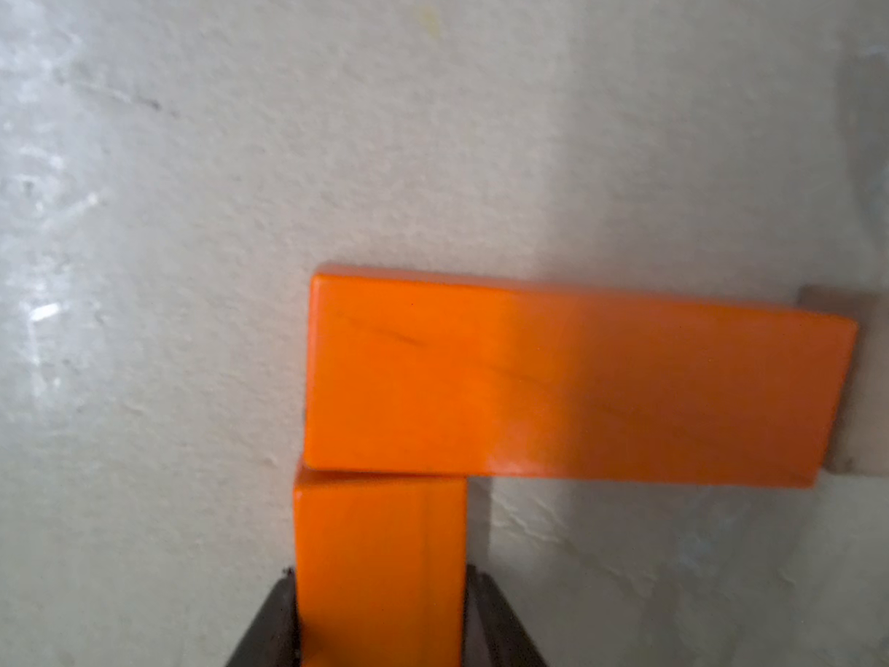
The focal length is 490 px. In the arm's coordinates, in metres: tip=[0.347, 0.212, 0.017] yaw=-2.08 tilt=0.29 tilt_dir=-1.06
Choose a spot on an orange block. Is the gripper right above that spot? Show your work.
Orange block: at (463, 377)
Going straight down, the gripper lands at: (388, 616)
Error right in the image ≈ 0.010 m
Error up in the image ≈ 0.048 m
Image right, in the arm's axes = (cos(yaw), sin(yaw)) = (cos(-2.08), sin(-2.08)) = (-0.487, -0.873)
Image up, in the arm's axes = (-sin(yaw), cos(yaw)) = (0.873, -0.487)
Move = error right × image right + error up × image up = 0.010 × (-0.487, -0.873) + 0.048 × (0.873, -0.487) = (0.037, -0.032) m
Goal = tip + move = (0.347, 0.212) + (0.037, -0.032) = (0.384, 0.180) m
Distance to move = √(0.037² + (-0.032)²) = 0.049 m
Lined up (within 0.02 m)? 0.049 ≥ 0.02, so no
